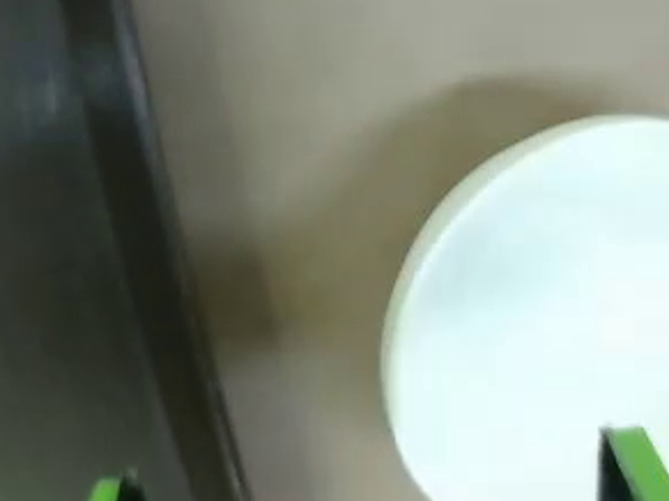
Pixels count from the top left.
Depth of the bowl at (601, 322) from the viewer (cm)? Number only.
19.7

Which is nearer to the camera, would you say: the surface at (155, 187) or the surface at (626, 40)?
surface at (155, 187)

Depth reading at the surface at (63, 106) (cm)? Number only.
19.6

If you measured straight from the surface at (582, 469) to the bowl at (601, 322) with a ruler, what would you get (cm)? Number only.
4.2

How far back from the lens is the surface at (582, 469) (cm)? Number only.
20.9

